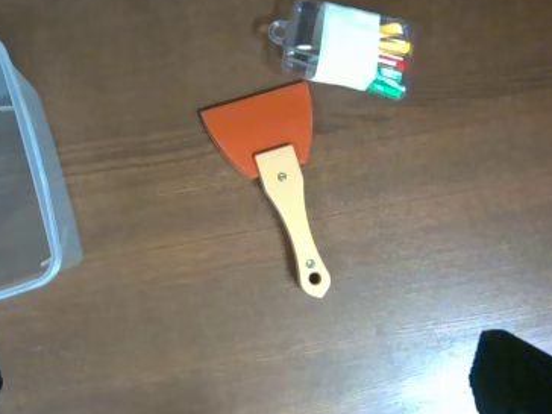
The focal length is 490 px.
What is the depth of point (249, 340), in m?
0.416
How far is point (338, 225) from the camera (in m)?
0.430
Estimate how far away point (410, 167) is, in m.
0.438
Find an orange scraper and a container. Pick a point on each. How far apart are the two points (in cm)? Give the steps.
Orange scraper: pixel (260, 125), depth ≈ 43.4 cm
Container: pixel (345, 43), depth ≈ 41.8 cm
Offset across the image ≈ 9.9 cm
Depth offset = 43.4 − 41.8 = 1.6 cm
Distance = √(offset across the image² + depth offset²) = √(9.9² + 1.6²) = 10.0 cm
